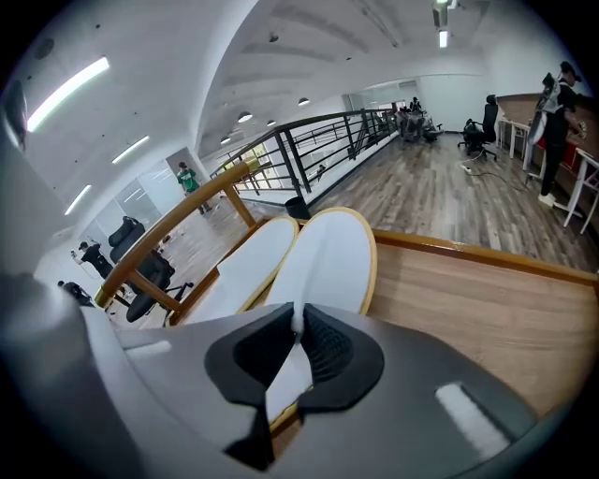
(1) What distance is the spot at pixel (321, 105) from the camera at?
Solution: I'd estimate 546.9 cm.
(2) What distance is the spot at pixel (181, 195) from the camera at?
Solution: I'd estimate 388.6 cm.
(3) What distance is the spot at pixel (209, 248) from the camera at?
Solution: I'd estimate 199.0 cm.
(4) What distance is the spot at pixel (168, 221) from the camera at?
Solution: I'd estimate 18.6 cm.
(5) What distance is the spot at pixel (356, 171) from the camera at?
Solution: I'd estimate 220.5 cm.
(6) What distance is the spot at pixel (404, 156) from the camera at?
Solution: I'd estimate 213.6 cm.
